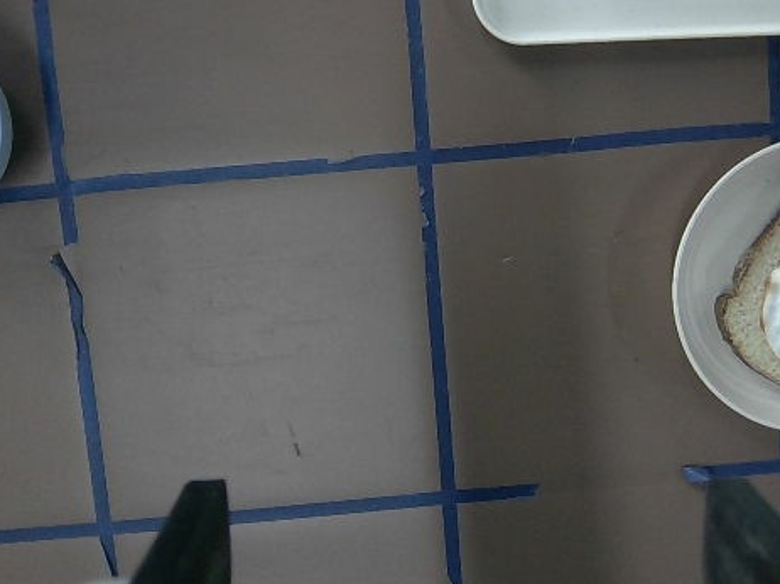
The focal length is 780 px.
(1) Horizontal alignment with the plate @ x=699, y=301 requires moving which way, left or right?
Solution: That's right.
(2) How far in front of the tool tip does the plate @ x=699, y=301 sit along the gripper's pointing direction, ignoring sideways offset?
Solution: That'd be 36.6cm.
